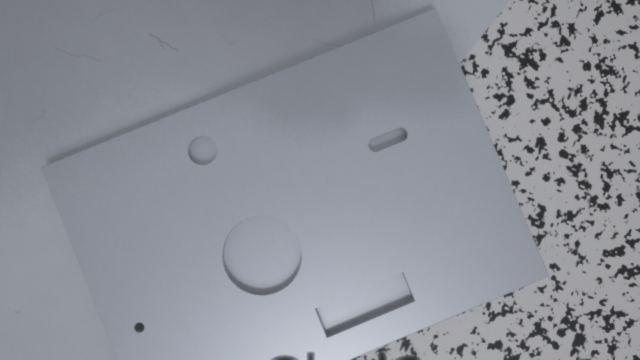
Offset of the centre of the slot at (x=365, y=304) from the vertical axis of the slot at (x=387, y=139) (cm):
8 centimetres
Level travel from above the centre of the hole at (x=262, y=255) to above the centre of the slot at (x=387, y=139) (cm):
8 centimetres
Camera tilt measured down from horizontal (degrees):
88°
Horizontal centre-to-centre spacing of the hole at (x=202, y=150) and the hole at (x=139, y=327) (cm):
9 centimetres
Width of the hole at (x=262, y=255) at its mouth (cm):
4 centimetres
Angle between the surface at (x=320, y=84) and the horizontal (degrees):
0°
